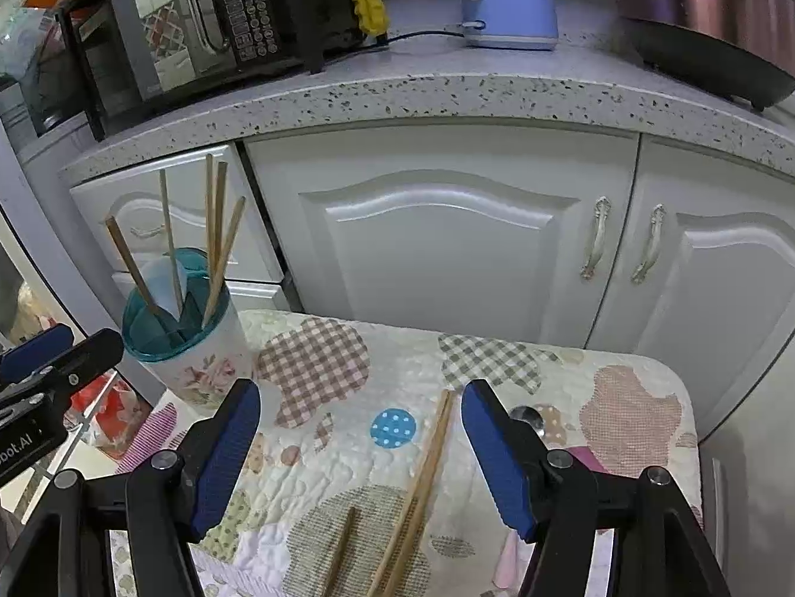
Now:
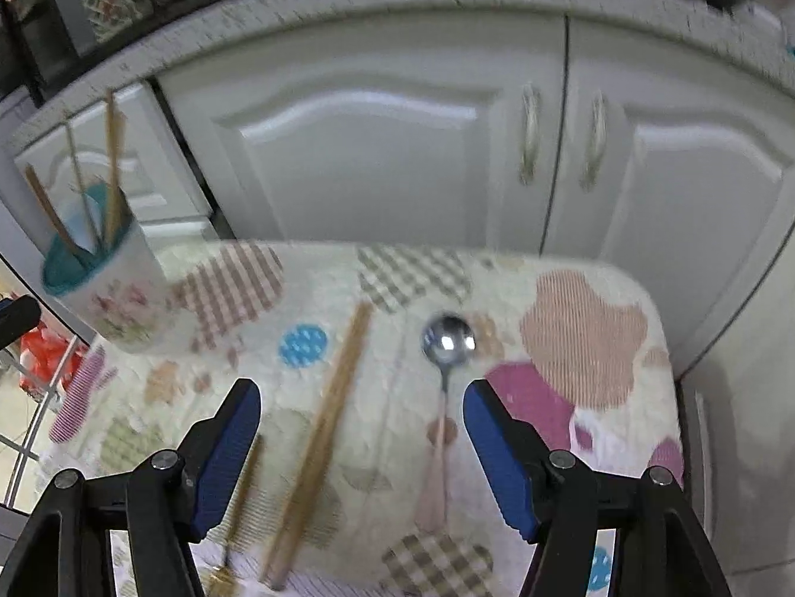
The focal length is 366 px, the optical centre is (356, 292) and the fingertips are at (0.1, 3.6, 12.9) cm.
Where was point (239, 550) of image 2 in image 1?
out of view
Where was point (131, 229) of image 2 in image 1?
[228, 305]
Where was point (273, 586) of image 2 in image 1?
out of view
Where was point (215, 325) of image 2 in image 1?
[301, 400]
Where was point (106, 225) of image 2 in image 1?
[206, 299]
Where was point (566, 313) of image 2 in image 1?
[617, 404]
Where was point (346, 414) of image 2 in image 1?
[435, 492]
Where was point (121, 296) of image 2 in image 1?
[214, 369]
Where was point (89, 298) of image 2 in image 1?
[182, 370]
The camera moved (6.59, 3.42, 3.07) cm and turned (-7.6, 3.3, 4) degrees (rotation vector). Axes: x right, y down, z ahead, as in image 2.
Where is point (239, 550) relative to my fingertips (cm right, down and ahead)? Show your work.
In image 1: out of view, so can't triangulate
Depth by eye ≈ 19.7 cm
Right of the camera ≈ -8.1 cm
Down from the camera ≈ 17.8 cm
Offset = (right, down, depth) − fingertips = (-8.1, 17.8, 19.7) − (0.1, 3.6, 12.9) = (-8.2, 14.2, 6.8) cm
If I closed now, would that point be between the fingertips? no
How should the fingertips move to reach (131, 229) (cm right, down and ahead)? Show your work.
In image 1: (228, 305)
Lens distortion: too large to triangulate
Depth by eye ≈ 27.7 cm
Right of the camera ≈ -19.9 cm
Down from the camera ≈ -5.6 cm
Offset = (right, down, depth) − fingertips = (-19.9, -5.6, 27.7) − (0.1, 3.6, 12.9) = (-20.0, -9.2, 14.8) cm
If I closed now, would that point be between the fingertips? no
